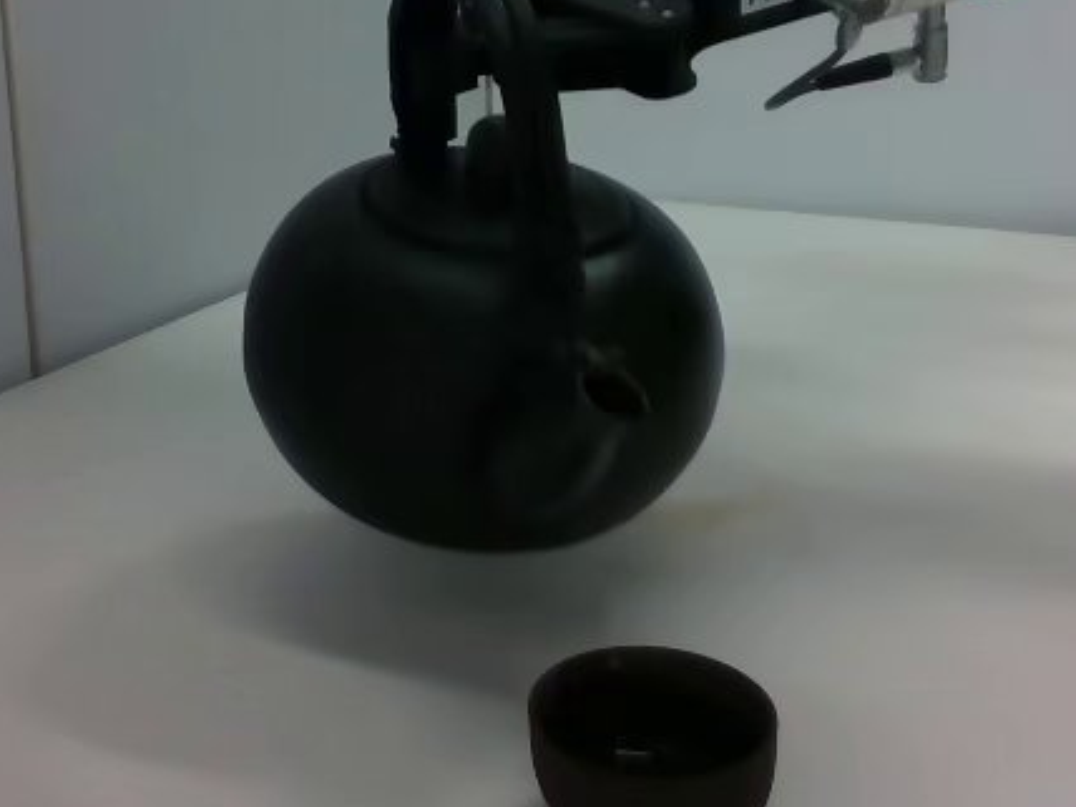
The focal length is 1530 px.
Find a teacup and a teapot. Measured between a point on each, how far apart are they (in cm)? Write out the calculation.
Teacup: at (652, 737), depth ≈ 34.3 cm
Teapot: at (481, 353), depth ≈ 35.1 cm
Difference in the image plane ≈ 9.2 cm
Depth difference = 35.1 − 34.3 = 0.8 cm
Total distance = √(difference in the image plane² + depth difference²) = √(9.2² + 0.8²) = 9.2 cm
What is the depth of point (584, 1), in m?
0.413
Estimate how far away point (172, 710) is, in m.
0.383
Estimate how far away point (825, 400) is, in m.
0.577
